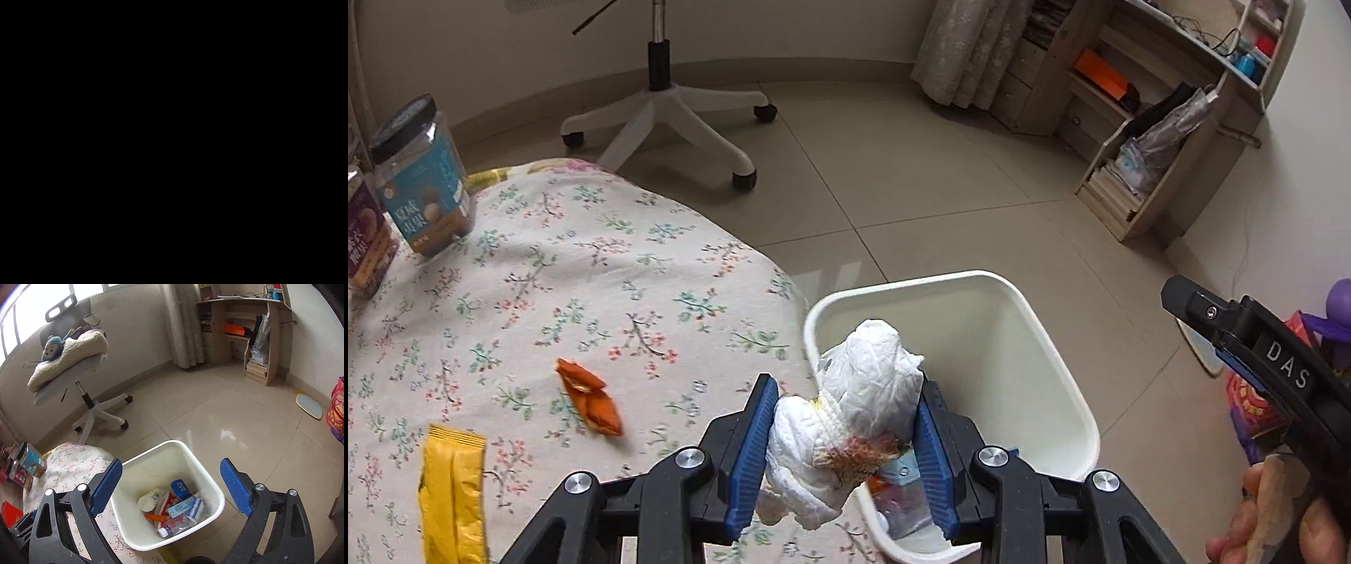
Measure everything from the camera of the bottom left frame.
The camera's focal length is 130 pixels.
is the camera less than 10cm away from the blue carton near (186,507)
nope
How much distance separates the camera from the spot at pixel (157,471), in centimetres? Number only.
36.4
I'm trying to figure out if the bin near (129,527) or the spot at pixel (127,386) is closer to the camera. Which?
bin near (129,527)
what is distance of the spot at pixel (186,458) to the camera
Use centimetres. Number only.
33.0
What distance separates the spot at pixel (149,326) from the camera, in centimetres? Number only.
104.2
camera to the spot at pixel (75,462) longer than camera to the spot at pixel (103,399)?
nope
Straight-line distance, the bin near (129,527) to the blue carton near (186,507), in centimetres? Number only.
19.3
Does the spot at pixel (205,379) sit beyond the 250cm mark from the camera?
nope
